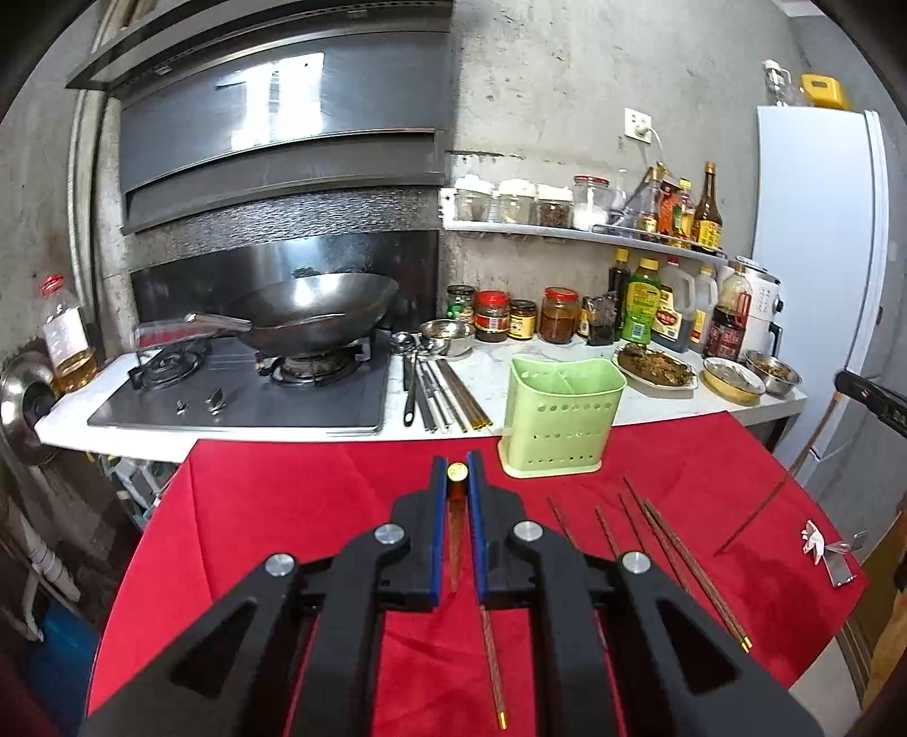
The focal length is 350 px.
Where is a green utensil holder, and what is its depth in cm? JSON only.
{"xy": [562, 407], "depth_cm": 39.3}
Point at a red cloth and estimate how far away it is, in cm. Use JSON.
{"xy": [241, 502], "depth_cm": 36.4}
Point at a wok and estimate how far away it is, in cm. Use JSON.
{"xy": [313, 329], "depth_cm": 49.9}
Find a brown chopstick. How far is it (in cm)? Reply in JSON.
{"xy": [656, 530], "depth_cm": 34.2}
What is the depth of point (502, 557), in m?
0.07
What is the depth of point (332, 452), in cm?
46.5
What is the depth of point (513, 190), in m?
0.65
